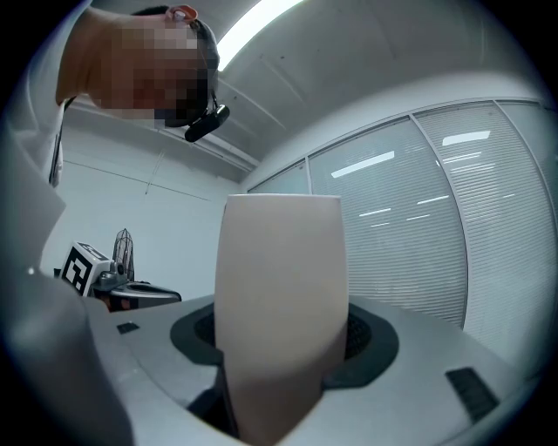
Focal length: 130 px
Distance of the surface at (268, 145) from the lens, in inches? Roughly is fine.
The surface at (268, 145) sits about 76 in away.
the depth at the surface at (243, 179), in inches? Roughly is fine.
That's 87 in.
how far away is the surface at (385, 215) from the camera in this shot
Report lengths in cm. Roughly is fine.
79 cm.
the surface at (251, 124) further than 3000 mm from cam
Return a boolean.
False
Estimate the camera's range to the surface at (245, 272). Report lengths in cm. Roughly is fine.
The camera is 7 cm from the surface at (245, 272).
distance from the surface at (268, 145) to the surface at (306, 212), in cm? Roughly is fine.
roughly 228 cm
